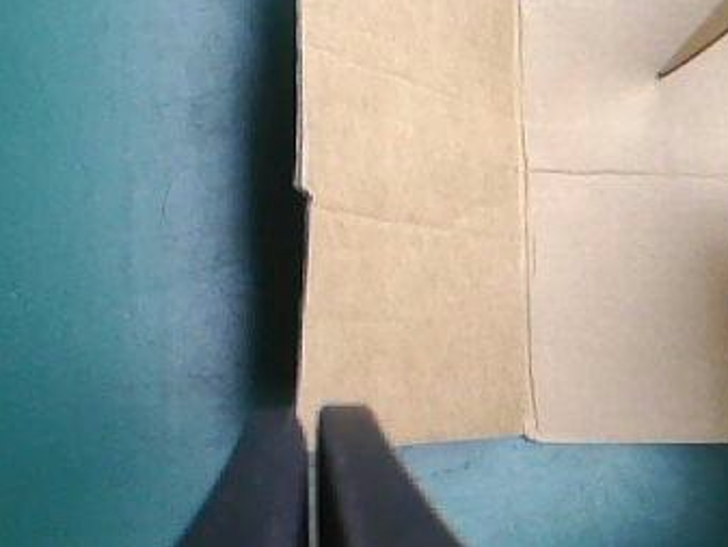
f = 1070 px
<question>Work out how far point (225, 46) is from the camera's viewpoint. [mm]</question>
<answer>Looks like 309 millimetres.</answer>
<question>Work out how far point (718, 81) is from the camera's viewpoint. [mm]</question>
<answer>Looks like 328 millimetres.</answer>
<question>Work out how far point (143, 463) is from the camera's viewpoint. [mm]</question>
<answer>Looks like 292 millimetres.</answer>
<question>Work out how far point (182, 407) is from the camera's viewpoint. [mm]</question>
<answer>Looks like 296 millimetres.</answer>
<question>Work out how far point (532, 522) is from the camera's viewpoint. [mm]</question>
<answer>Looks like 316 millimetres.</answer>
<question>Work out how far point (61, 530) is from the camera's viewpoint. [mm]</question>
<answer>Looks like 285 millimetres.</answer>
